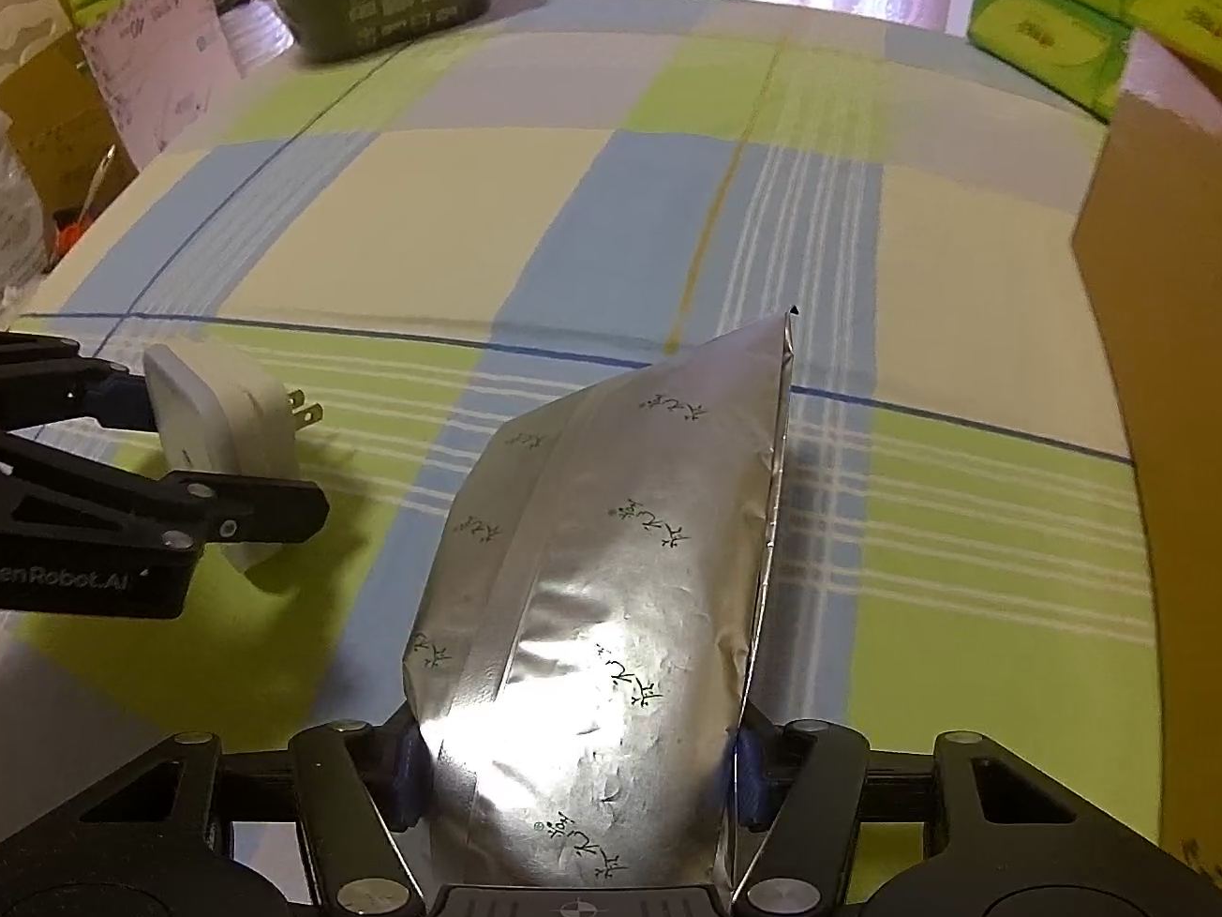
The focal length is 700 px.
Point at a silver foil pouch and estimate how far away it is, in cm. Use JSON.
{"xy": [581, 649], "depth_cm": 11.1}
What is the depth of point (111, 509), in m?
0.128
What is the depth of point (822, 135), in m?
0.328
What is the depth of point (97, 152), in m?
0.816
